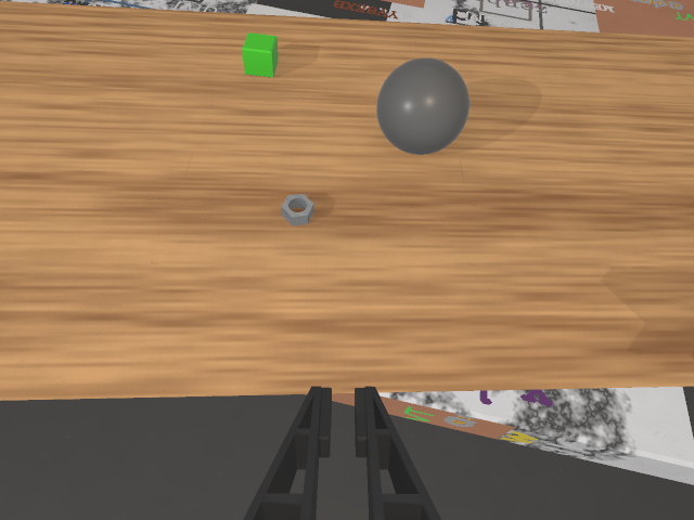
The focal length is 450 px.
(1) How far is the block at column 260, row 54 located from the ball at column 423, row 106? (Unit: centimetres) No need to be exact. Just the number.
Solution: 13
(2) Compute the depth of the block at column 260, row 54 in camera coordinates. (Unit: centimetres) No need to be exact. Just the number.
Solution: 31
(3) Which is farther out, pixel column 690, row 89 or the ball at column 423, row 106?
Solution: pixel column 690, row 89
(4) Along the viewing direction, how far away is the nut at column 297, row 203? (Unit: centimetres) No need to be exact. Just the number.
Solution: 26
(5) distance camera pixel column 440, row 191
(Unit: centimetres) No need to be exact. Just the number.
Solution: 28
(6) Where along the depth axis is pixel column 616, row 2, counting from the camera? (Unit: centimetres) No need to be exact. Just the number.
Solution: 43
